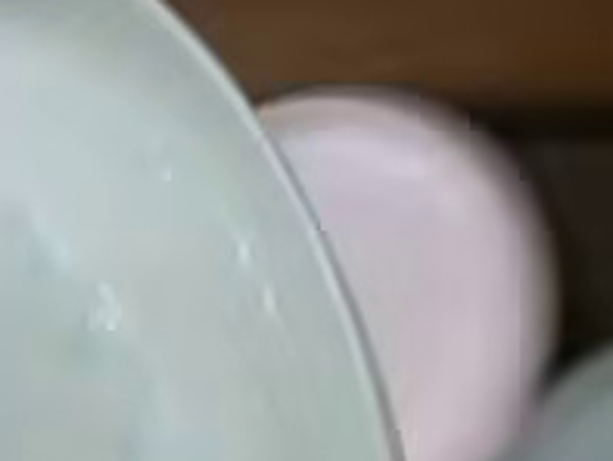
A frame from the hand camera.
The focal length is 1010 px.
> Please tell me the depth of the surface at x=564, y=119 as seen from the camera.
About 399mm
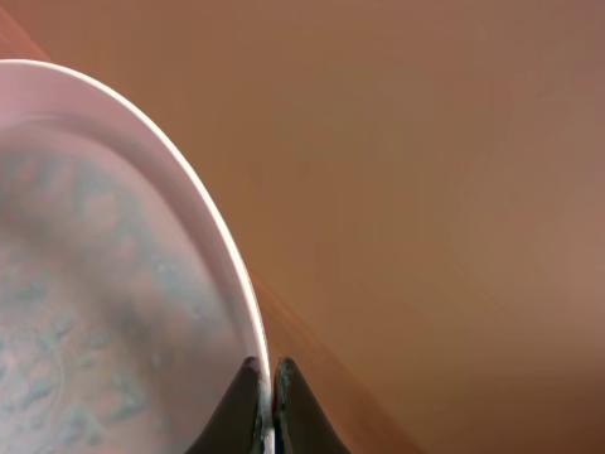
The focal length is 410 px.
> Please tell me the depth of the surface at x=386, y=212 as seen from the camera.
About 566mm
